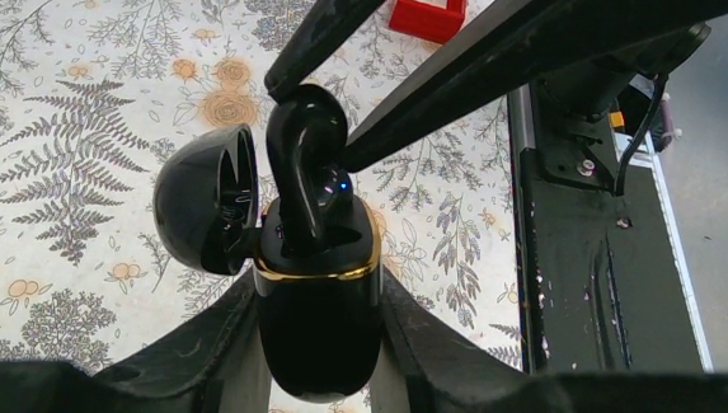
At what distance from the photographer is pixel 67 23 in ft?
1.416

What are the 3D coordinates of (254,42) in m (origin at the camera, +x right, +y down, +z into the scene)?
(-0.096, -0.143, 0.470)

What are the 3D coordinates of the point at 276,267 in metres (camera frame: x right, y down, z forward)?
(-0.014, 0.010, 0.086)

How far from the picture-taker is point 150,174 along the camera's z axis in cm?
37.8

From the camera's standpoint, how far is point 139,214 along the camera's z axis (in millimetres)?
360

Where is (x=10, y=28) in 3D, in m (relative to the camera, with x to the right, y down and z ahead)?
(-0.284, -0.143, 0.416)

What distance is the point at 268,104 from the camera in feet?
1.433

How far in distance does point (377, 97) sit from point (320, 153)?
0.384 meters

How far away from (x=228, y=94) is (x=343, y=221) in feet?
1.201

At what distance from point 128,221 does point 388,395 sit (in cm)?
31.1

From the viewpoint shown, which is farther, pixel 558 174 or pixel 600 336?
pixel 558 174

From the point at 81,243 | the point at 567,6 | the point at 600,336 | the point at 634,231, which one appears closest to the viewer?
the point at 567,6

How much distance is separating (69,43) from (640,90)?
51.6 centimetres

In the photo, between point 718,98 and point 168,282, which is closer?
point 168,282

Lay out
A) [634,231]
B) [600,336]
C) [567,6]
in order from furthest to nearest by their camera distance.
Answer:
[634,231] → [600,336] → [567,6]

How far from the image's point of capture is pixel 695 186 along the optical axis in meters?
0.500

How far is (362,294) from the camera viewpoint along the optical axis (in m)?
0.090

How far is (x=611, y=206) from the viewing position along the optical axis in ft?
1.513

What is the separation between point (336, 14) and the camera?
3.36 inches

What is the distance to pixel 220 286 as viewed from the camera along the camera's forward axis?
348 mm

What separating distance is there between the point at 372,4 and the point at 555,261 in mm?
373

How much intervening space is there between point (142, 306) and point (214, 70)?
0.209m

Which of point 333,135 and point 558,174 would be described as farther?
point 558,174
